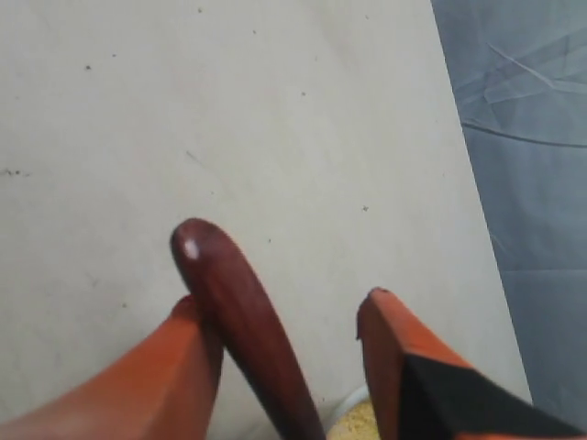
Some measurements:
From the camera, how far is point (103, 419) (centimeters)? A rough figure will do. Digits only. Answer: 6
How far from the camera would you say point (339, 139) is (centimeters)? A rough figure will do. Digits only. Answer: 26
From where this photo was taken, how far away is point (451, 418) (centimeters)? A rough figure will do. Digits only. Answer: 7
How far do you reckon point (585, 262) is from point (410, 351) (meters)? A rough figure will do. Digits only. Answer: 0.61
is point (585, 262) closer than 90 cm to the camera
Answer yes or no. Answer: Yes
